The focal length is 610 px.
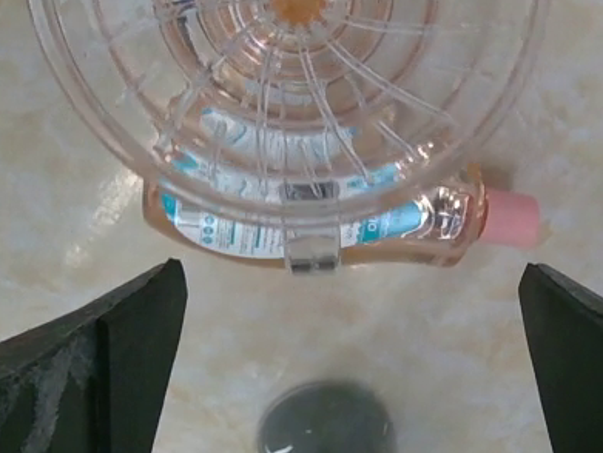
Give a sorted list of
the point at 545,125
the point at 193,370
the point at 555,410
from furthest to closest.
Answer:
1. the point at 193,370
2. the point at 545,125
3. the point at 555,410

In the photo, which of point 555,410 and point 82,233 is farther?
point 82,233

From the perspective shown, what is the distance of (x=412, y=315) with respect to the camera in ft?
1.22

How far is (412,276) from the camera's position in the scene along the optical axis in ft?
1.20

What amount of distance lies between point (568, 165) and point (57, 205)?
0.29 m

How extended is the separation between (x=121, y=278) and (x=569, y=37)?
11.40 inches

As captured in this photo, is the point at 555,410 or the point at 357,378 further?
the point at 357,378

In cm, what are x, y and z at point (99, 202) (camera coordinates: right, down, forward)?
(-11.0, -1.4, 34.4)

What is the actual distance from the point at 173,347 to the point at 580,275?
30.5 cm

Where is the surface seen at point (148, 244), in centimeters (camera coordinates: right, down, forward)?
(-8.5, 1.0, 35.2)

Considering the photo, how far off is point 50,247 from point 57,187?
0.04 meters

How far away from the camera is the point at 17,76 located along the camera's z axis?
32.2 cm

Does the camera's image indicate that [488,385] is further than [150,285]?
Yes

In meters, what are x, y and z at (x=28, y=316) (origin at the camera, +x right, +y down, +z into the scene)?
(-0.154, 0.051, 0.365)

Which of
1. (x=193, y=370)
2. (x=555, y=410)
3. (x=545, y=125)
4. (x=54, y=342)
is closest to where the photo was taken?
(x=54, y=342)

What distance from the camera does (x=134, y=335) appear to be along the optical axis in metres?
0.12

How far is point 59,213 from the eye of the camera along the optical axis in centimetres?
34.6

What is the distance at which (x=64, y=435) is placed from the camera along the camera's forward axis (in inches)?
3.66

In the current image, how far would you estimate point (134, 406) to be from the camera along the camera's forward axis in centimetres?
12.0

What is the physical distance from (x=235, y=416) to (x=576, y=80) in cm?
29.0

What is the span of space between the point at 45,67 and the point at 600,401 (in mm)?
308

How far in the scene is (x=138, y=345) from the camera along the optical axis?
0.12 meters

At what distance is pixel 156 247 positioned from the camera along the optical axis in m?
0.35
